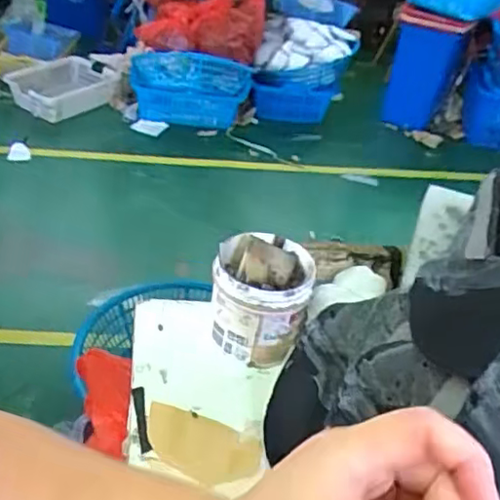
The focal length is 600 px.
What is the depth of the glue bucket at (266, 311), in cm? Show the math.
Opposite edges: (263, 232), (263, 367)
Real size ≈ 13.2 cm
Apparent size = 367 − 232 = 135 px
Distance = focal length × real size ÷ apparent size = 600 × 13.2 ÷ 135 = 58.7 cm
